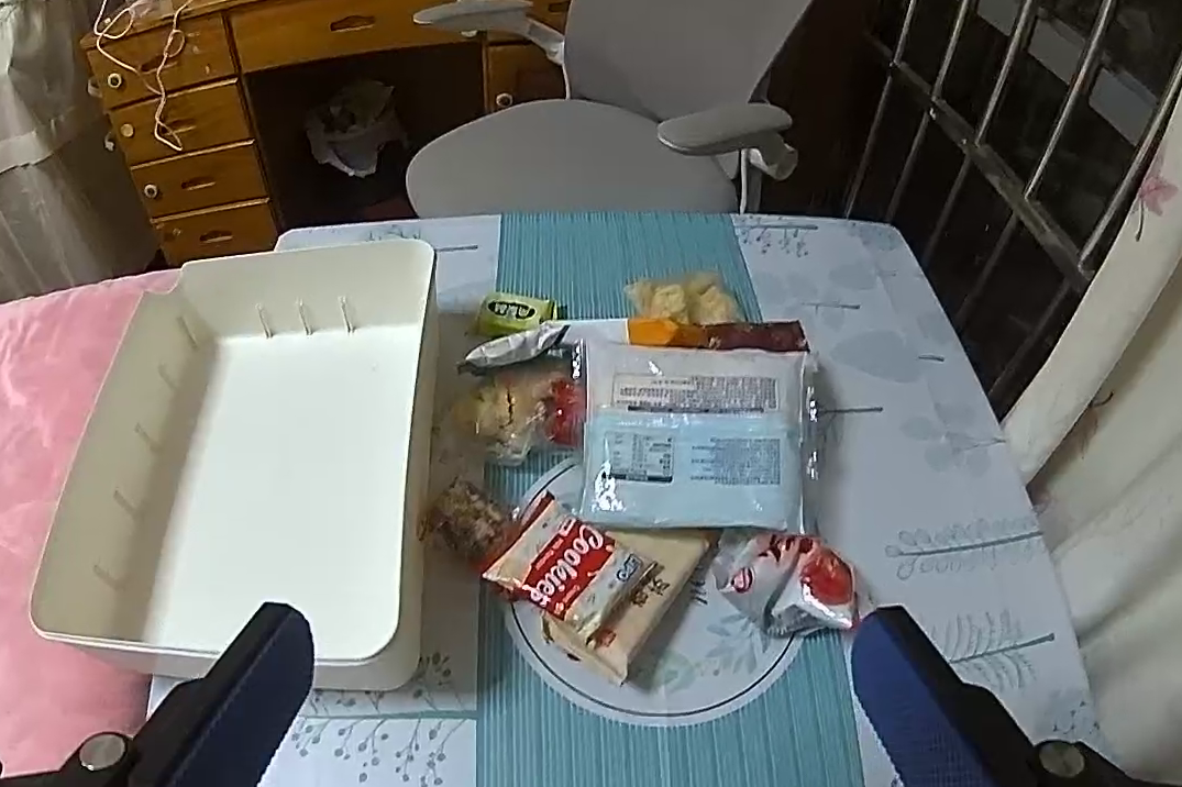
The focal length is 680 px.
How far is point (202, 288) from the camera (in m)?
0.502
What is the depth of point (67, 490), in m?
0.354
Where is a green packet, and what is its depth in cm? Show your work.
Pixel: (500, 311)
Edges: (476, 313), (555, 313)
Size in pixels = 555 - 476 = 79 px
True size ≈ 6.4 cm
Distance = focal length * true size / size in pixels = 680 * 6.4 / 79 = 55.1 cm
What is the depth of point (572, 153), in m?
1.058
